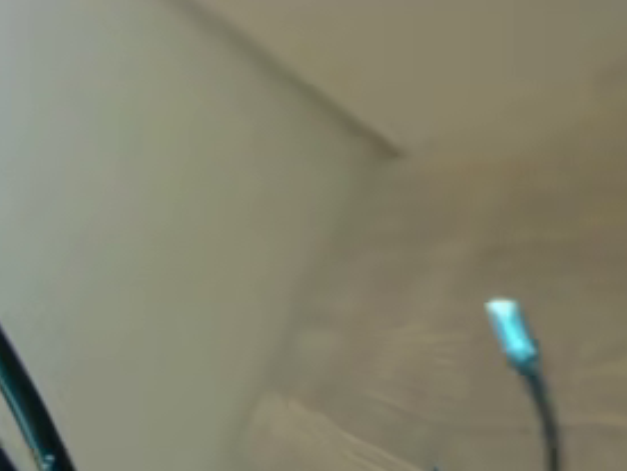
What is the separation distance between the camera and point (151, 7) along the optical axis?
1.044 meters

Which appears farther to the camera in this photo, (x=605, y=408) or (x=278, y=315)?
(x=278, y=315)

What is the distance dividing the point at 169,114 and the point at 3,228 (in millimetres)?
250

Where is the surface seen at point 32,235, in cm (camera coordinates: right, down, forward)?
(-34.2, 0.2, 97.8)

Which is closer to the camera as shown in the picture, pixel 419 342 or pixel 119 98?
pixel 419 342

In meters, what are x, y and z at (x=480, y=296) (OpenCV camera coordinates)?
(0.147, 0.054, 0.631)

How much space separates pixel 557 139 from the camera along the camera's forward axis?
2.147ft

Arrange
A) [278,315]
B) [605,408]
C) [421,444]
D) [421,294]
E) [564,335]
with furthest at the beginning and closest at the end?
1. [278,315]
2. [421,294]
3. [421,444]
4. [564,335]
5. [605,408]

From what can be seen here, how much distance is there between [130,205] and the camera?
1.013 metres

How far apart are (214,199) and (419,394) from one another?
0.501 m

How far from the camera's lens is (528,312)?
0.550 metres

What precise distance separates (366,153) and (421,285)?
1.305 ft

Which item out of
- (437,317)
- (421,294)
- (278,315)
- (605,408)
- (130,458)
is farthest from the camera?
(278,315)

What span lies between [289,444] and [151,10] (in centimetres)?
60.3

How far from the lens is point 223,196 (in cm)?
104.9

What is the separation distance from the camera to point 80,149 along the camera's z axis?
1004mm

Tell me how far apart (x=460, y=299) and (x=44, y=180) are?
22.87 inches

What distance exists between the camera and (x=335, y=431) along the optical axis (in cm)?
75.7

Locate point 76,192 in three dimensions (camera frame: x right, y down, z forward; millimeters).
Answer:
(-295, -53, 997)

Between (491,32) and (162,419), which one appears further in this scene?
(162,419)

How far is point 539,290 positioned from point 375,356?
0.819ft

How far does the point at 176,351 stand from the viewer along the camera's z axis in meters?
1.012

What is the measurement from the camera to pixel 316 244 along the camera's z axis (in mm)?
1077
